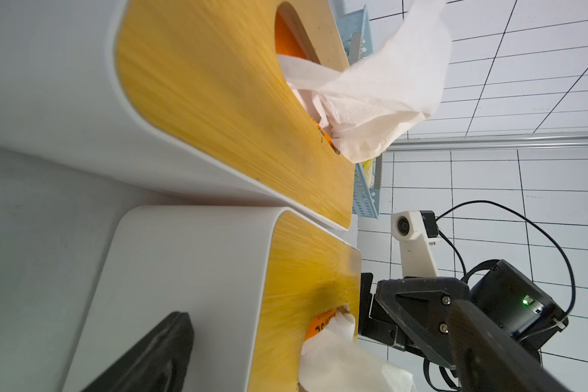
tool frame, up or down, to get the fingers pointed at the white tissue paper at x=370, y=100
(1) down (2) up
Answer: 2
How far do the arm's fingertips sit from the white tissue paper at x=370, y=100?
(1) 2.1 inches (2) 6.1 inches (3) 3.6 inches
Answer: 3
